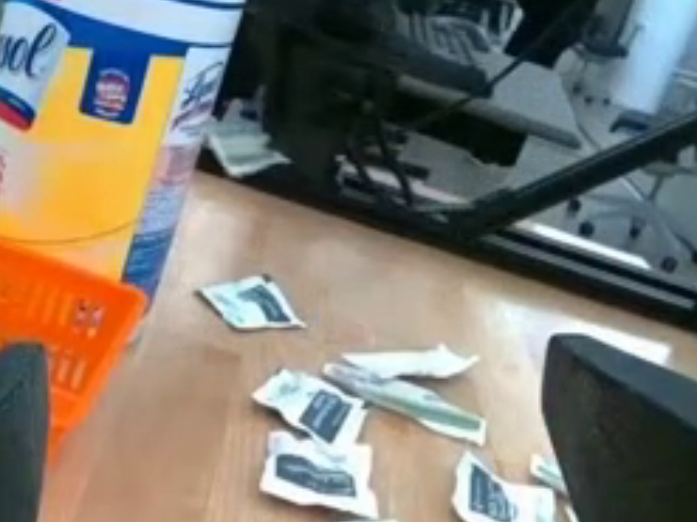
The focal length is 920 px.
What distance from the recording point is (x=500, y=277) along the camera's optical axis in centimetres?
74.9

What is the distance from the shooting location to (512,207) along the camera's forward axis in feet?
2.523

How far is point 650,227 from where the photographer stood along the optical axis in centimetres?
356.8

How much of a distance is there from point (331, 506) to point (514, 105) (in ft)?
2.520

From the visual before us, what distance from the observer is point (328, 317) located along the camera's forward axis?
56.8 centimetres

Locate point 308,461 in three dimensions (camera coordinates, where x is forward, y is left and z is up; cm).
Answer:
(41.6, 1.9, -8.9)

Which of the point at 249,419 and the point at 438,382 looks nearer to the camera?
the point at 249,419

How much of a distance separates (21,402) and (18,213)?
12.45 inches

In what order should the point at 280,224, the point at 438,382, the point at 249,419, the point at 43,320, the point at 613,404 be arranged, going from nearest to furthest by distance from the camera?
1. the point at 613,404
2. the point at 43,320
3. the point at 249,419
4. the point at 438,382
5. the point at 280,224

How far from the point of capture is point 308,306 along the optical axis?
571mm

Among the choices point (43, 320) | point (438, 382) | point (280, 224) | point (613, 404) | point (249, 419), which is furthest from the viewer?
point (280, 224)

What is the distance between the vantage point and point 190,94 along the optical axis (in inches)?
15.09

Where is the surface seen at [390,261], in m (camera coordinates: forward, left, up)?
(0.696, -0.028, 0.001)

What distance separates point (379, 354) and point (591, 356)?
447 millimetres

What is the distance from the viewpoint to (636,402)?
9.2 cm

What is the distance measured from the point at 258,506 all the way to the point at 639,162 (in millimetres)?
486

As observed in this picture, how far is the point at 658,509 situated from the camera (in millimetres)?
90

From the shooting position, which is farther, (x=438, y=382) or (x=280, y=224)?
(x=280, y=224)

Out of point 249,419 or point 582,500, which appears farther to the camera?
point 249,419

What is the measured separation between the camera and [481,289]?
713 millimetres

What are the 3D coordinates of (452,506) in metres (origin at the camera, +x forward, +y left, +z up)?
(0.429, -0.045, -0.110)

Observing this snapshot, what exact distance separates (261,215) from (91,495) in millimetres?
369

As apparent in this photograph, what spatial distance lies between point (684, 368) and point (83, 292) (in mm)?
485
